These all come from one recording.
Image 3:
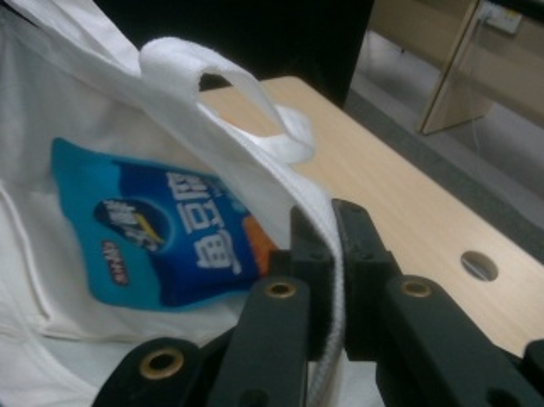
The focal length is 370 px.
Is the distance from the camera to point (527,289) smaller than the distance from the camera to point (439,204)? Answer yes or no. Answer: yes
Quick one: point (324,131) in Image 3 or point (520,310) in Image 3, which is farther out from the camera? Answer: point (324,131) in Image 3
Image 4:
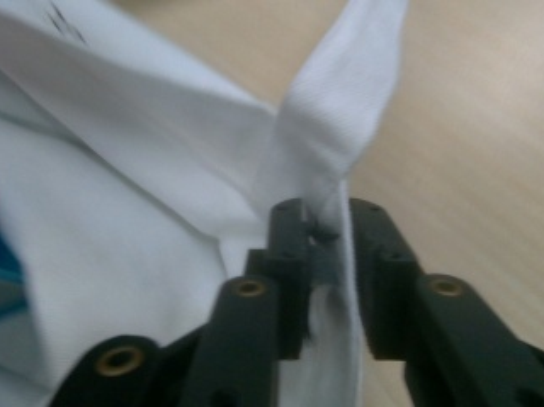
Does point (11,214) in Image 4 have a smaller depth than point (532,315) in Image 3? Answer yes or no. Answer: yes
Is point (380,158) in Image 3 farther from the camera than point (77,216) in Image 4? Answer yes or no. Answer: yes
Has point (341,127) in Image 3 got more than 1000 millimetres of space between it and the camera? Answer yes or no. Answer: no
